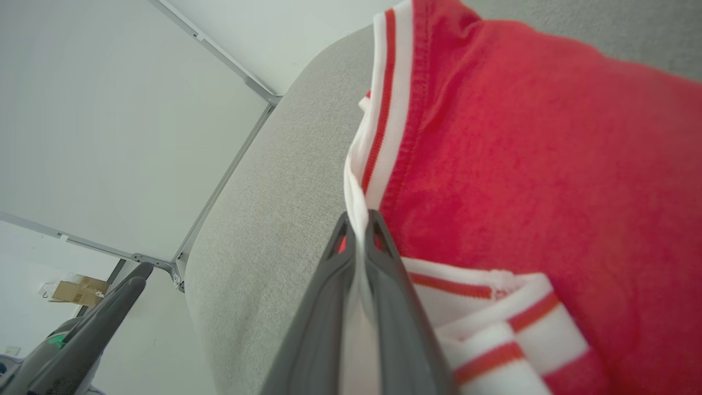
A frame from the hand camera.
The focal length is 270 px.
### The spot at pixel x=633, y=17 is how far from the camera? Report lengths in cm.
Looks like 12cm.

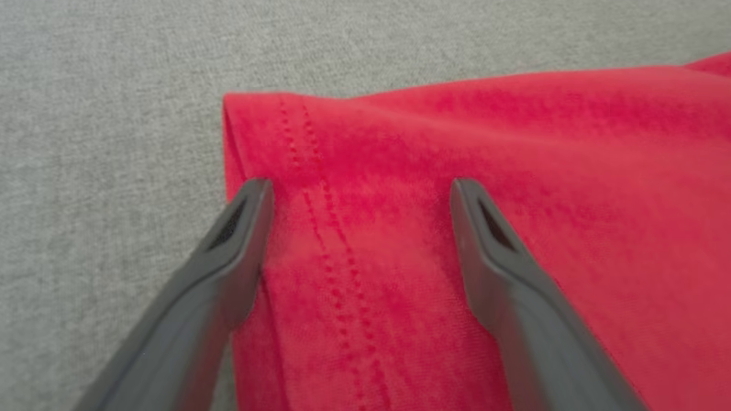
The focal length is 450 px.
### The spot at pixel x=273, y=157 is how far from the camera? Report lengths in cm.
Looks like 10cm.

